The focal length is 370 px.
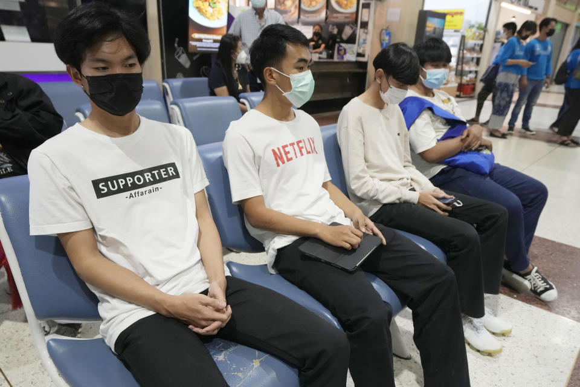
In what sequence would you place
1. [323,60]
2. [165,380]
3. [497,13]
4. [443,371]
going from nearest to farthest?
[165,380] → [443,371] → [323,60] → [497,13]

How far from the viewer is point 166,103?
341 centimetres

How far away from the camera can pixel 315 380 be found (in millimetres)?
955

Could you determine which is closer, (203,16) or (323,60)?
(203,16)

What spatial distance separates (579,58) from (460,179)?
483 centimetres

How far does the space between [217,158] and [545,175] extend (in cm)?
421

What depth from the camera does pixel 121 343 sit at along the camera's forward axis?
2.98 feet

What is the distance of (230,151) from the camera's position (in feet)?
4.22

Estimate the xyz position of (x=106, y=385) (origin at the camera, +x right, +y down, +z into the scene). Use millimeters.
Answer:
(-430, 449, 862)

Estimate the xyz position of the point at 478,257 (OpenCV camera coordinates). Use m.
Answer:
(0.80, 0.27, 1.56)

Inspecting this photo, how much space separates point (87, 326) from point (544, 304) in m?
2.35

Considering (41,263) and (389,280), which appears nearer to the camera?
(41,263)

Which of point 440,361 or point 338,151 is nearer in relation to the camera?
point 440,361

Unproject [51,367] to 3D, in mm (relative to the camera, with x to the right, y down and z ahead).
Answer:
(-612, 448, 947)

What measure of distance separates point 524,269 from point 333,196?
1.32m

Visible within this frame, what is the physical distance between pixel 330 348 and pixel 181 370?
369 millimetres

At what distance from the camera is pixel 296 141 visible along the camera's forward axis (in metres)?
1.42

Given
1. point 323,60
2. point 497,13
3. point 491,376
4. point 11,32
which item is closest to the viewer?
point 491,376

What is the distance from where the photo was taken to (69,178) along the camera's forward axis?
93cm

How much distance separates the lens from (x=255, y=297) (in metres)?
1.06

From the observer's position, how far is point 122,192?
1.00m

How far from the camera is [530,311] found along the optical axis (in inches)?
76.9

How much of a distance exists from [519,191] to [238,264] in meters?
1.72
